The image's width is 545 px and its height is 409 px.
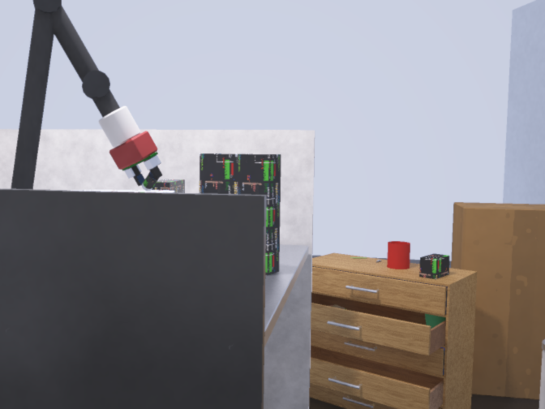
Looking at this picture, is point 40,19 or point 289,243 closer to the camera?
point 40,19

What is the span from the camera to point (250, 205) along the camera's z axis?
2.947 ft

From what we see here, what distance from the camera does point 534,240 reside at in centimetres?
251.4

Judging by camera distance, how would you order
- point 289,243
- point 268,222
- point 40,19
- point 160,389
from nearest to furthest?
point 160,389
point 40,19
point 268,222
point 289,243

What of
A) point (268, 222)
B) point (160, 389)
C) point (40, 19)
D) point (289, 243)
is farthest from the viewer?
point (289, 243)

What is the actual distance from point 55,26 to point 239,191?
22.20 inches

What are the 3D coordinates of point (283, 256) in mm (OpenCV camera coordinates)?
(31, 149, 1726)

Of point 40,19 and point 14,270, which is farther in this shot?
point 40,19

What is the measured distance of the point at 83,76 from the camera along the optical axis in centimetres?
128.3

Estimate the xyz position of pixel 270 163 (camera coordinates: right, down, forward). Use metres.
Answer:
(-0.005, -0.098, 1.430)

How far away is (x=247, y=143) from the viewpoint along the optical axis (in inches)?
76.42

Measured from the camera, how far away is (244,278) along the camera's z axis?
0.909 meters

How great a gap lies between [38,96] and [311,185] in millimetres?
936

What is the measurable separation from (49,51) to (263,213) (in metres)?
0.677

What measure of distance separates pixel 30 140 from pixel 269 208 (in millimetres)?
564

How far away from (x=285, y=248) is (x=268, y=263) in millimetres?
410

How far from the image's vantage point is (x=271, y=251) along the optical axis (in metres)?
1.458

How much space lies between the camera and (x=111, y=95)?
1309 mm

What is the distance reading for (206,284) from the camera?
91.8 centimetres

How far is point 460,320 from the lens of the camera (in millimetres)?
2260

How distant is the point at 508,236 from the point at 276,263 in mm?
1418

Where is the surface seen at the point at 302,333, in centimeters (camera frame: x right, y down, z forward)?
(9.7, 42.6, 197.1)
